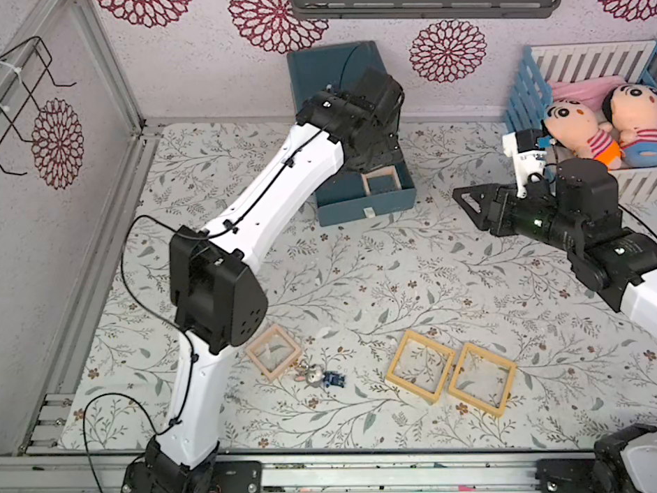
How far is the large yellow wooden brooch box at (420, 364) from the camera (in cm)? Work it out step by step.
Physical size ~ 9.7 cm
Edge pixels: (393, 352), (447, 377)
Size in the image = sqrt((447 - 393)**2 + (377 - 352)**2) = 60 px
Focal length ~ 520 px
Depth = focal length * physical size / size in the image = 520 * 9.7 / 60 = 84.1 cm
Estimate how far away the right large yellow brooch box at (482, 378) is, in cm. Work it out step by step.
Physical size ~ 9.5 cm
Edge pixels: (454, 366), (509, 390)
Size in the image = sqrt((509 - 454)**2 + (390 - 366)**2) = 60 px
Depth = focal length * physical size / size in the image = 520 * 9.5 / 60 = 82.3 cm
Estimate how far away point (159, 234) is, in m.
1.04
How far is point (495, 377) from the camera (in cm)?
86.4
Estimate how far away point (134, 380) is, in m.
0.86
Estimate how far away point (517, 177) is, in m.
0.69
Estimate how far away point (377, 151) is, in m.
0.81
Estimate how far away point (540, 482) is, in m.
0.76
